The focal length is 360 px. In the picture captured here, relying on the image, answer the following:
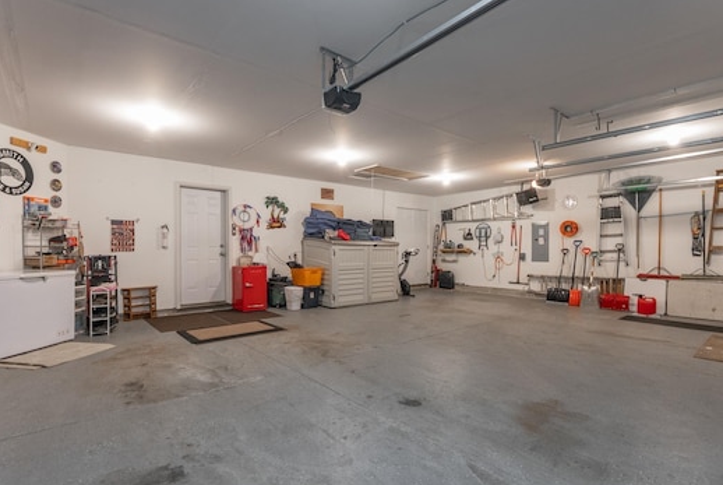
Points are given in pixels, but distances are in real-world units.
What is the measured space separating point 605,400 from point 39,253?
257 inches

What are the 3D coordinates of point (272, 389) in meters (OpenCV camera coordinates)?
(-0.72, 1.20, 2.91)

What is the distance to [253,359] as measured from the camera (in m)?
3.67

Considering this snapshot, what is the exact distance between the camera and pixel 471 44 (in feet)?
8.79

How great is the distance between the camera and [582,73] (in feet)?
10.2

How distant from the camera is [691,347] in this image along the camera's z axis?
4110 mm

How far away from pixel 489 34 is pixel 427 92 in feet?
3.19

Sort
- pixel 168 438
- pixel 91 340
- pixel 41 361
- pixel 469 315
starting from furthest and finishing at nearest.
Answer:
1. pixel 469 315
2. pixel 91 340
3. pixel 41 361
4. pixel 168 438

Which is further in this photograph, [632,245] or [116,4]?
[632,245]

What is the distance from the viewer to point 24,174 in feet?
15.6

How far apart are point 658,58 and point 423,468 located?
3462 millimetres

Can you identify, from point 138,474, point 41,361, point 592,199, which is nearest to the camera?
point 138,474

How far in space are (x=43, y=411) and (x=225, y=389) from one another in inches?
46.0

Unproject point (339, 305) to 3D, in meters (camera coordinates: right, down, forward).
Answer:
(-0.42, 1.23, 6.97)

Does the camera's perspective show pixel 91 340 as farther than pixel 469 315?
No

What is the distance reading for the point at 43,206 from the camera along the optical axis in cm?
498

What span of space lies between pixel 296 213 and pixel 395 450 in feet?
20.7

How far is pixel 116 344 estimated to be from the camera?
4.18 metres

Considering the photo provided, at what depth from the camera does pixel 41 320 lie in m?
3.93

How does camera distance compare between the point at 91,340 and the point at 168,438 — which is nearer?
the point at 168,438

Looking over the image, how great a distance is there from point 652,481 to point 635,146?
16.8 feet

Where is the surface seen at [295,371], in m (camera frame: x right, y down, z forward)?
(-0.62, 1.21, 3.34)

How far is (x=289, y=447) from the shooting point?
2060 mm
